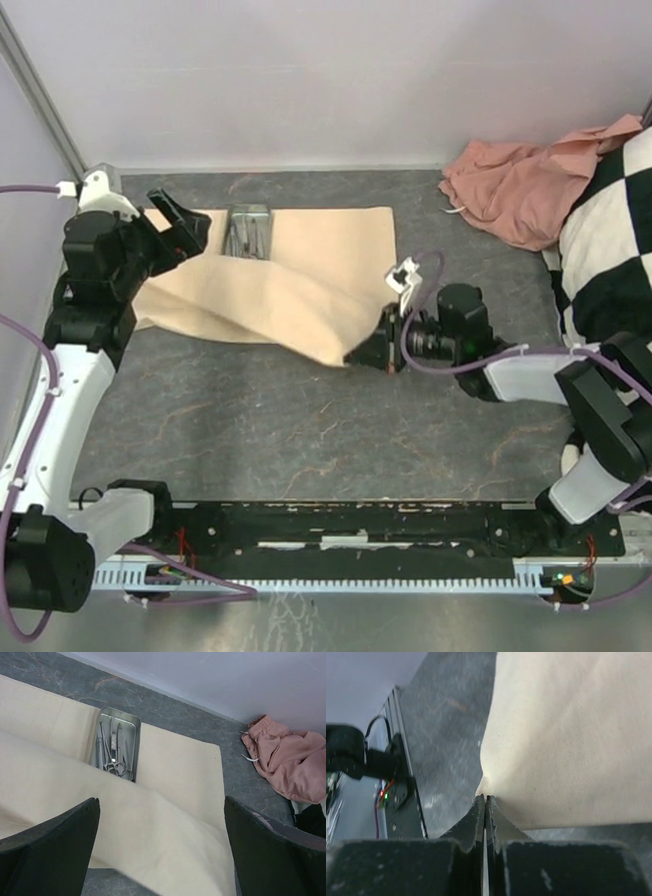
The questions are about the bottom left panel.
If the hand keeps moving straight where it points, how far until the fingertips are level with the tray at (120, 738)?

0.276 m or so.

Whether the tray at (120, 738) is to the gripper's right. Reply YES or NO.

NO

